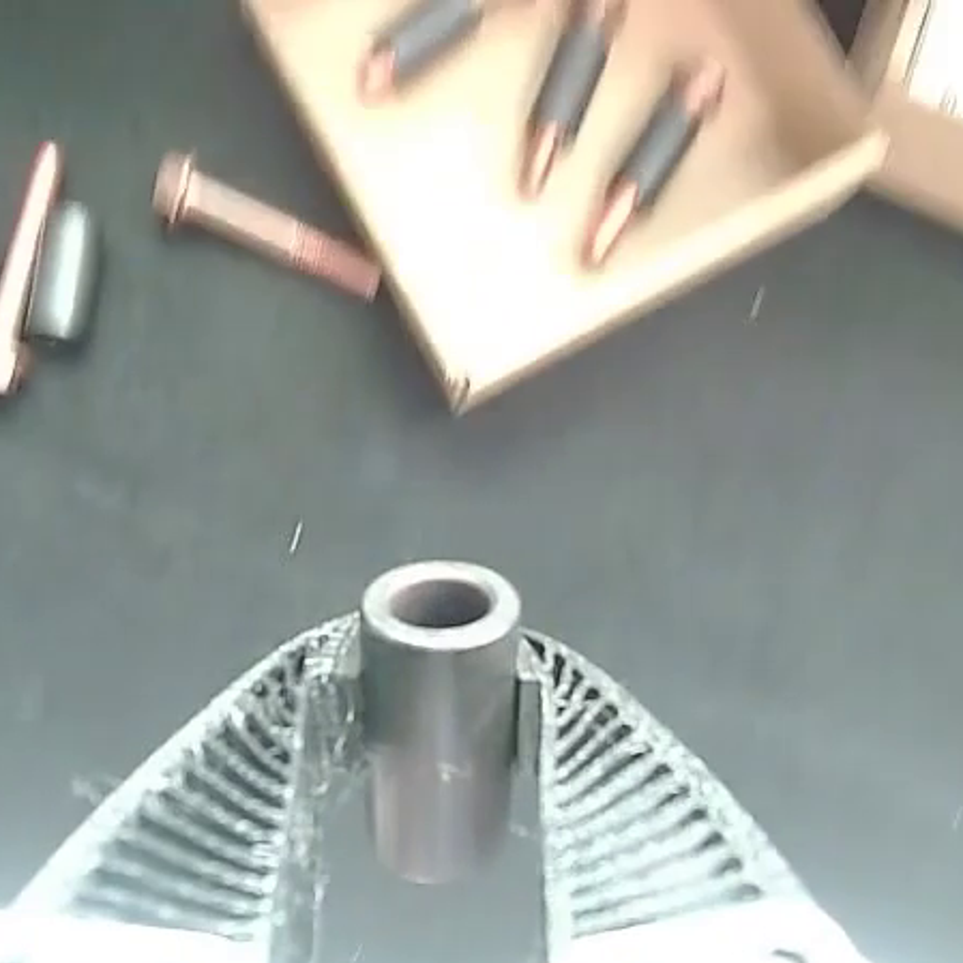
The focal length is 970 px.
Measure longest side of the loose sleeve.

4.3 cm

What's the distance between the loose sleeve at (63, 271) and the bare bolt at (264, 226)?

6.3 cm

